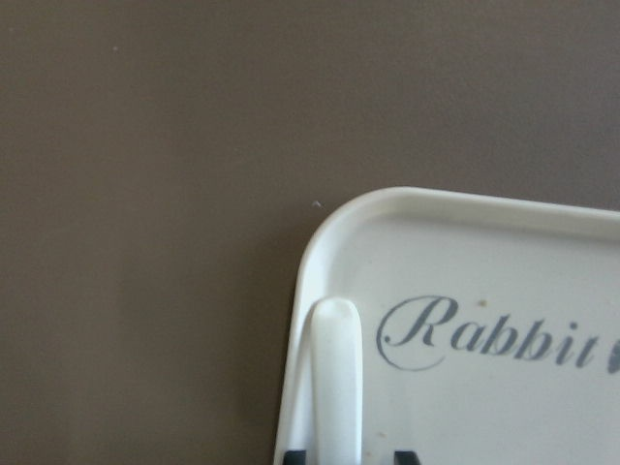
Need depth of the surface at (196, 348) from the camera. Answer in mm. 169 mm
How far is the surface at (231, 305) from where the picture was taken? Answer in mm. 168 mm
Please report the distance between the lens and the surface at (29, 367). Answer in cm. 17.5 cm
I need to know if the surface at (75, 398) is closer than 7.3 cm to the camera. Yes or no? no
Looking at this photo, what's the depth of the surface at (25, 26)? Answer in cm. 17.4 cm
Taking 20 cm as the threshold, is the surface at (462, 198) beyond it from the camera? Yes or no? no
